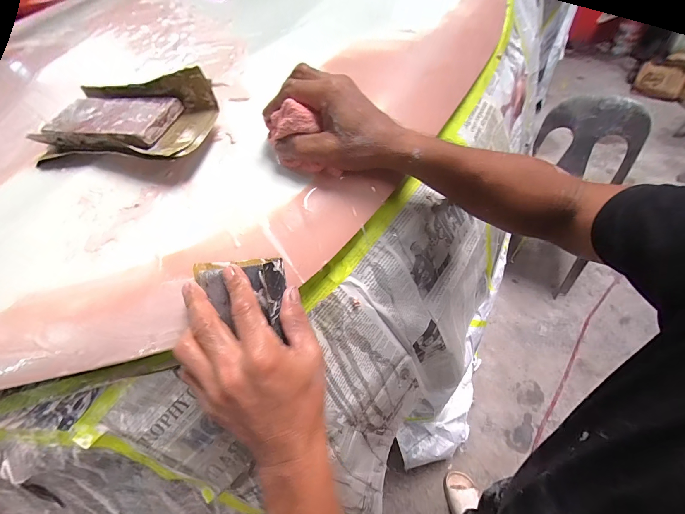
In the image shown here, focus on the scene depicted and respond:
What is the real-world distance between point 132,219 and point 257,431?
26.5cm

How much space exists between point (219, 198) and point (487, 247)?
52.4cm

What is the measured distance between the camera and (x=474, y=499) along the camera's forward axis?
3.305 feet

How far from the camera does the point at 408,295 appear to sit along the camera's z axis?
397 mm

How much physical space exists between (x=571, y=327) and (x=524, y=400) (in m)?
0.446

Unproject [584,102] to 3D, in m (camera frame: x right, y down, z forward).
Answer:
(1.074, -0.685, 1.279)

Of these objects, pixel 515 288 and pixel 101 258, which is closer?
pixel 101 258

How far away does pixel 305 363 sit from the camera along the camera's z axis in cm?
23.3

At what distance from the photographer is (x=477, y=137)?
0.454 meters

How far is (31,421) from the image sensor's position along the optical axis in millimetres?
321

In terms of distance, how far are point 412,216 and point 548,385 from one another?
4.267 feet

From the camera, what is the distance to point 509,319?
1426mm

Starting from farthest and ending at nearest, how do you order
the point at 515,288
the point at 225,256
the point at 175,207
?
1. the point at 515,288
2. the point at 175,207
3. the point at 225,256

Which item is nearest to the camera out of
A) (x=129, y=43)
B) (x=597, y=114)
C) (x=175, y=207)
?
(x=175, y=207)

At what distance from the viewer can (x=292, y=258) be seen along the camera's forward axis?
0.289 metres

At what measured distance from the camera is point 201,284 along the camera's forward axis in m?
0.257

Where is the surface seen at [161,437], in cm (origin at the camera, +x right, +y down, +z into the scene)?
(-19.9, 19.8, 31.6)

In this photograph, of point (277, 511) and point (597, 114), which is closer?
point (277, 511)

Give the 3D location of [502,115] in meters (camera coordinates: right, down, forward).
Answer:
(0.282, -0.248, 0.507)

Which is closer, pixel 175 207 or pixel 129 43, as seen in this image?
pixel 175 207

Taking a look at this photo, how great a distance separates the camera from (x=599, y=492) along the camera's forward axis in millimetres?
211

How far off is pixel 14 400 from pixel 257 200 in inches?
13.81

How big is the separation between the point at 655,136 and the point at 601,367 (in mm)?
1796
